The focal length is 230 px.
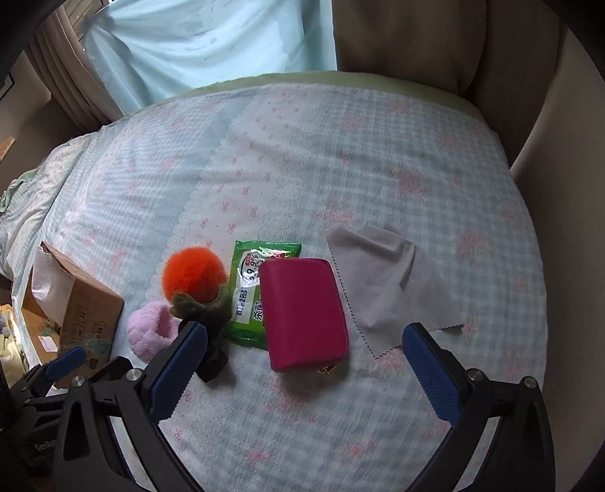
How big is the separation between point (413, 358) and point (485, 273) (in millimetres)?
199

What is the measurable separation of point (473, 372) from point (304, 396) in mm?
176

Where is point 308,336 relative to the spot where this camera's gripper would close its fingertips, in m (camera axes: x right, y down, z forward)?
(0.003, 0.027, 0.052)

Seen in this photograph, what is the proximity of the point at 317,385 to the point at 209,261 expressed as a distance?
0.532ft

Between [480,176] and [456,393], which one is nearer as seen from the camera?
[456,393]

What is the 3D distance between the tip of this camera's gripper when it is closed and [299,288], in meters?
0.07

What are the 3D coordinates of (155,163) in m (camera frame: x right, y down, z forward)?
(-0.320, -0.206, 0.398)

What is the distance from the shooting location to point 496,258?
8.32 inches

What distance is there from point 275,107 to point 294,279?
0.38 meters

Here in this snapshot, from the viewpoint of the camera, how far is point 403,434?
162 mm

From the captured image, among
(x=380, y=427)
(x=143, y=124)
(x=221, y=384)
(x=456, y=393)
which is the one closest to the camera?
(x=456, y=393)

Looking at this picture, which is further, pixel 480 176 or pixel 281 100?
pixel 281 100

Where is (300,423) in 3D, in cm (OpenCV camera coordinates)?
(-0.2, 16.2, 18.6)

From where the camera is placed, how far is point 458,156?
0.28 m

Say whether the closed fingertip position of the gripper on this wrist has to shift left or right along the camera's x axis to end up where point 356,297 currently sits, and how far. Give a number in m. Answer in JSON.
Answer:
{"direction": "right", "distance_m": 0.053}

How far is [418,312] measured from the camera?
0.691 ft

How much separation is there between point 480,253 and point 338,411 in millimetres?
238

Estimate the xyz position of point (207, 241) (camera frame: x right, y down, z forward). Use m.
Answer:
(-0.128, -0.024, 0.293)

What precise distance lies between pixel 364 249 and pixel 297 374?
148mm

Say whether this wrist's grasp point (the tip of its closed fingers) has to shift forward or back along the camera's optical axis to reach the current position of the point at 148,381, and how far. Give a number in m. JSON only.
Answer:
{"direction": "back", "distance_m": 0.068}

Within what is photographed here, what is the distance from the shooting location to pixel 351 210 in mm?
271

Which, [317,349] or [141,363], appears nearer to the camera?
[317,349]

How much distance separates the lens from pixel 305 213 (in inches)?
11.08

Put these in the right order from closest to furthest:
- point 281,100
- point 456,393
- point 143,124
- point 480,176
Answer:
point 456,393, point 480,176, point 281,100, point 143,124

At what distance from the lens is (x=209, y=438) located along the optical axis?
0.19 m

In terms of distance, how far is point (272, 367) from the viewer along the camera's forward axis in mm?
179

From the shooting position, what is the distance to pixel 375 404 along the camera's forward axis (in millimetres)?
183
